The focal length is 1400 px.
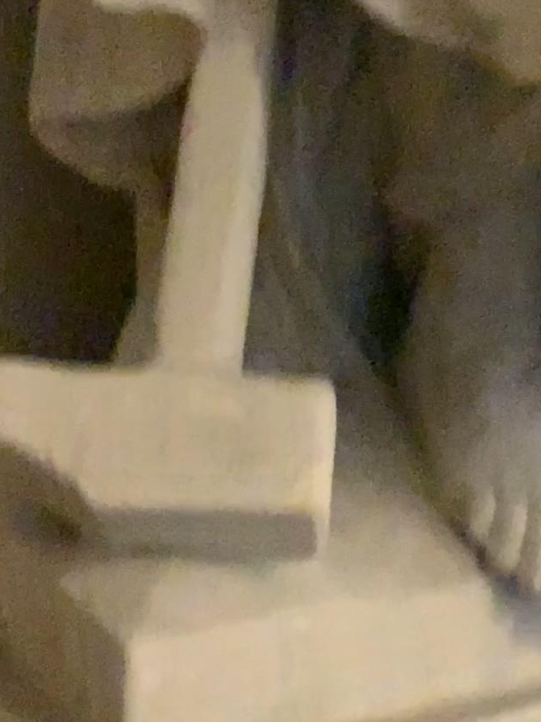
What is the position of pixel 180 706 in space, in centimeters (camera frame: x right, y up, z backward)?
(-8, -31, -125)

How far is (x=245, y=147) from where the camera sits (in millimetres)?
1447

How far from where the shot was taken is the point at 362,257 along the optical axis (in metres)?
1.71

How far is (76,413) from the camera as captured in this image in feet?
4.20

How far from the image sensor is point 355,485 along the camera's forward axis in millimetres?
1513

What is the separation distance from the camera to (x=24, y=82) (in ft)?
7.07

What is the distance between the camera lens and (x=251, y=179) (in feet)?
4.75

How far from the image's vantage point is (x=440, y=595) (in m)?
1.40

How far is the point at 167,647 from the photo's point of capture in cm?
124

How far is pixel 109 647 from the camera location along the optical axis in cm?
125

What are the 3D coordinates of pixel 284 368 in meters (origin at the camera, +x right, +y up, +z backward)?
(0.02, -0.01, -1.62)
